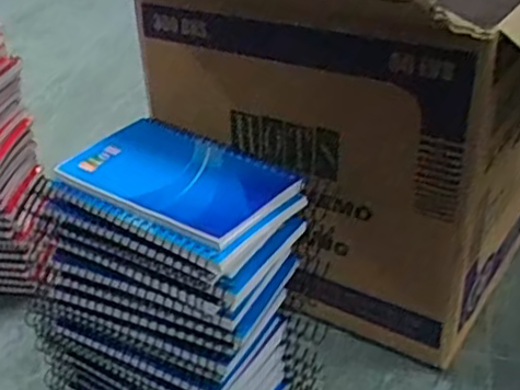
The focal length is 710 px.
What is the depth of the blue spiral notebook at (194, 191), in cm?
42.3
